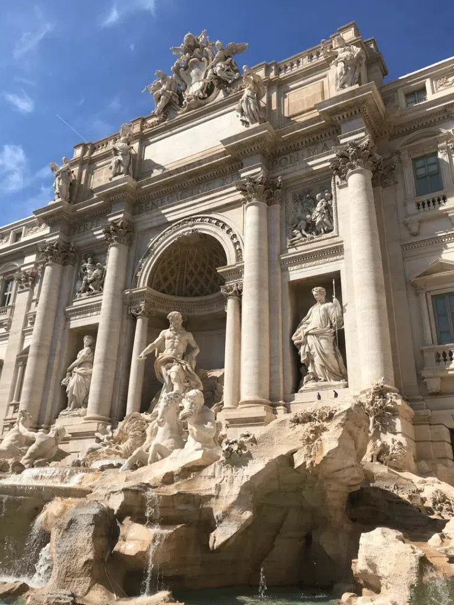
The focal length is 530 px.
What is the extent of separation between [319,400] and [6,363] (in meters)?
15.3

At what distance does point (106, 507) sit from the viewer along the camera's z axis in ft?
28.0

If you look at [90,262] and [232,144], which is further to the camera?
[90,262]

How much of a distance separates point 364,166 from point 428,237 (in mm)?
3022

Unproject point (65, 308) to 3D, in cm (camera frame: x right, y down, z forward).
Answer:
(-684, 23, 2235)

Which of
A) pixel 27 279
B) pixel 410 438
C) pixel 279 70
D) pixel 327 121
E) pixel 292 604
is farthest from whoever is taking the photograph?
pixel 27 279

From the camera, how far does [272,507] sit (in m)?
9.41

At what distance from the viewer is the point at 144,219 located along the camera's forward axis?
2185cm

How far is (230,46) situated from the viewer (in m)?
23.0

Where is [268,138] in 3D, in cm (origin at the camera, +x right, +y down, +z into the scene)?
(149, -583, 1868)

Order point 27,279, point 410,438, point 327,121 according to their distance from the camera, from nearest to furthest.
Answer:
point 410,438, point 327,121, point 27,279

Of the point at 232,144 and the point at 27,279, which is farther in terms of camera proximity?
the point at 27,279

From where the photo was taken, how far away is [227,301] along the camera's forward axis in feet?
60.6

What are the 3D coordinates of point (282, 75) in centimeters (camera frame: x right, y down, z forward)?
(218, -895, 2070)

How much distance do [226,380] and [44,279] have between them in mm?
10414

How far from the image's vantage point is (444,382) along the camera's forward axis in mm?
14635

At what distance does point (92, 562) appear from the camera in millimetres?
7696

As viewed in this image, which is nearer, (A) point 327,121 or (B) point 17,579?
(B) point 17,579

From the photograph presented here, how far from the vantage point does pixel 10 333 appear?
2466 cm

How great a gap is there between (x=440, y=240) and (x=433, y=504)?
8322mm

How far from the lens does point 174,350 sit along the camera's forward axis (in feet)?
59.1

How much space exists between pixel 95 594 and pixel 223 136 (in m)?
17.7

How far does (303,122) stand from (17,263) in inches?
645
